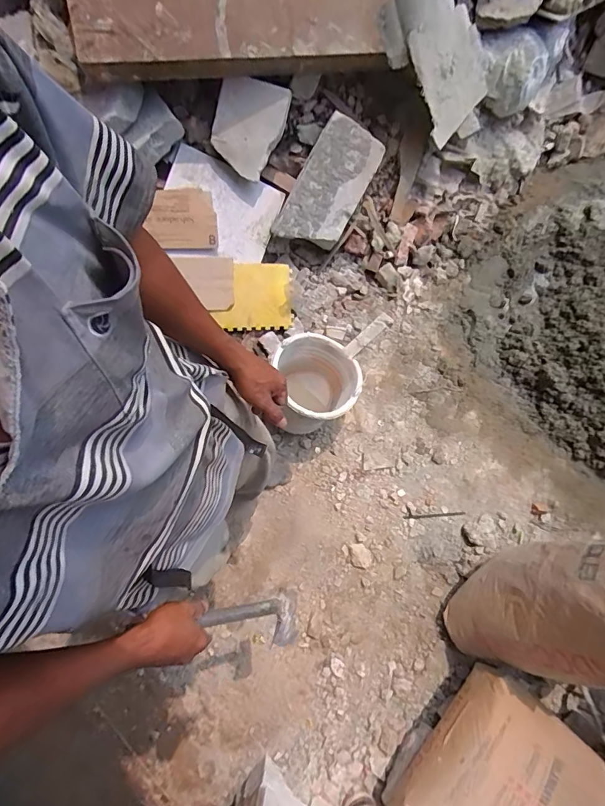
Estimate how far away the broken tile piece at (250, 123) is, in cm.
132.1
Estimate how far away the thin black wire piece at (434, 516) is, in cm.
130.5
